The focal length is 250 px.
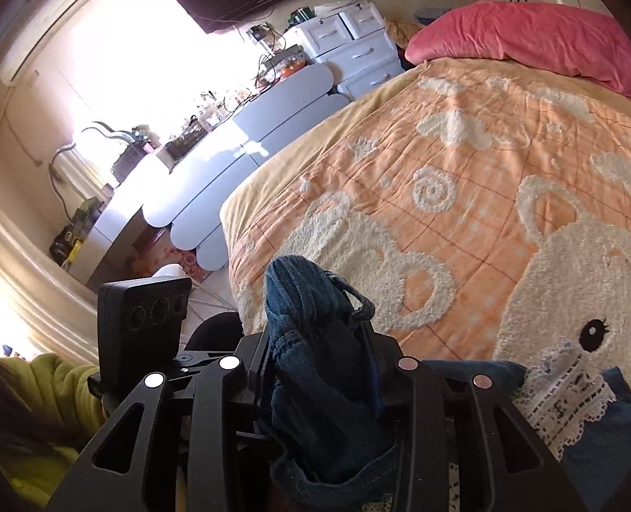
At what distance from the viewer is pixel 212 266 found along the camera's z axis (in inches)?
53.19

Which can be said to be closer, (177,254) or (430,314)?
(430,314)

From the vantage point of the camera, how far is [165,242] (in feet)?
4.33

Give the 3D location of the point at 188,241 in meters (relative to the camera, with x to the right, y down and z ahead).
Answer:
(-0.669, -0.077, 1.217)

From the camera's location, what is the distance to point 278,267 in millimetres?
105

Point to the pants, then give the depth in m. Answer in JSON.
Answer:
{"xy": [316, 363], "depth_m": 0.082}

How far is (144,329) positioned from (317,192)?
1.034 feet

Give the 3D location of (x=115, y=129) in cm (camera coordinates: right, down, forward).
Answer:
(-120.0, -75.6, 102.5)

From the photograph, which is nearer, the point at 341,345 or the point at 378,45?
the point at 341,345

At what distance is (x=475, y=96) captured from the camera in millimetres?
332

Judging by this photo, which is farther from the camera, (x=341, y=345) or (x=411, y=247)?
(x=411, y=247)

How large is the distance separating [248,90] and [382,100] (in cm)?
103.9

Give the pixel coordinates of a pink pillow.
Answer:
[522, 37]

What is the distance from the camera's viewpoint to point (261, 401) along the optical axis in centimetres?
6.9

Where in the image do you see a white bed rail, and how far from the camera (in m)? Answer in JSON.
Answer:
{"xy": [242, 157], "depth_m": 1.119}

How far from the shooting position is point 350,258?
10.76 inches

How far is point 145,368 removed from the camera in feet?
0.45

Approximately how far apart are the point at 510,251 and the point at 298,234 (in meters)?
0.26

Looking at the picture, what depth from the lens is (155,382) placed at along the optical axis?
61 mm

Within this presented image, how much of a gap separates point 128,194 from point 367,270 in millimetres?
1196
